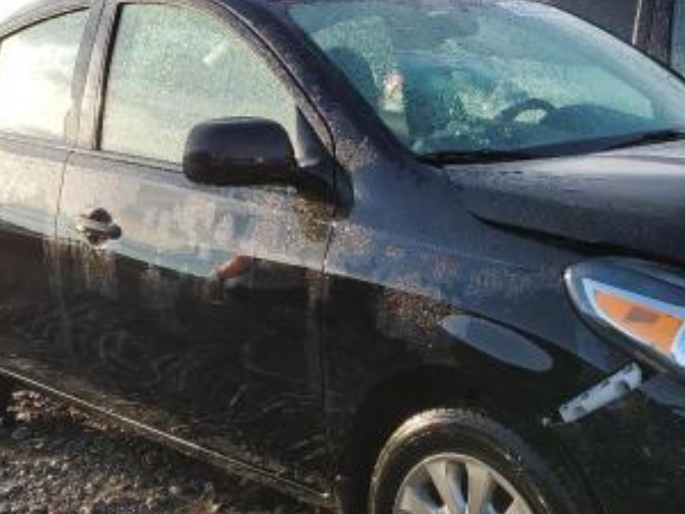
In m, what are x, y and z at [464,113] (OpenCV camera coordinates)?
(0.34, -0.39, 3.34)

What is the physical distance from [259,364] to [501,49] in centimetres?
123

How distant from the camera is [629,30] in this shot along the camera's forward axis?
20.3ft

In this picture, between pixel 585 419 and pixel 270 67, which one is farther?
pixel 270 67

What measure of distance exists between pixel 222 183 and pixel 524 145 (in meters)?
0.81

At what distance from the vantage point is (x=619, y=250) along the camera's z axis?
2.55 metres

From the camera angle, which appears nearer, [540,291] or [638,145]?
[540,291]

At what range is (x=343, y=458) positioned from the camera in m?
3.13

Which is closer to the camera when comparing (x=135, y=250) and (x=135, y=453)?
(x=135, y=250)

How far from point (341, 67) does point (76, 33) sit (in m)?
1.31

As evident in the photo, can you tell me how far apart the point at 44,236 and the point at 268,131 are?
52.2 inches

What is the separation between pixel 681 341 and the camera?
239cm

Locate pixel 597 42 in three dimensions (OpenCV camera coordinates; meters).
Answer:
(0.87, -0.73, 4.12)

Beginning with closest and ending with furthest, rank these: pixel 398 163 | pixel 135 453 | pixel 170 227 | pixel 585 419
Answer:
pixel 585 419, pixel 398 163, pixel 170 227, pixel 135 453

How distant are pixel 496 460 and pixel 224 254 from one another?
3.60 ft

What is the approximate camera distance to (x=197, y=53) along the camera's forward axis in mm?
3756

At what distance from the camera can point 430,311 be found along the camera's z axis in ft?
9.17

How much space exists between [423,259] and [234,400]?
89 cm

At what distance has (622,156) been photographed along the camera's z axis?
10.1ft

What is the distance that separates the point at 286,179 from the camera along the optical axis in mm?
3170

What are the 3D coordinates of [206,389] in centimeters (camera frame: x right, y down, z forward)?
(-40, 39, 356)

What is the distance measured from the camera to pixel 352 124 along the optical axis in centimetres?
318

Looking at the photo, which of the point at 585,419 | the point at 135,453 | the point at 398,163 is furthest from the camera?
the point at 135,453
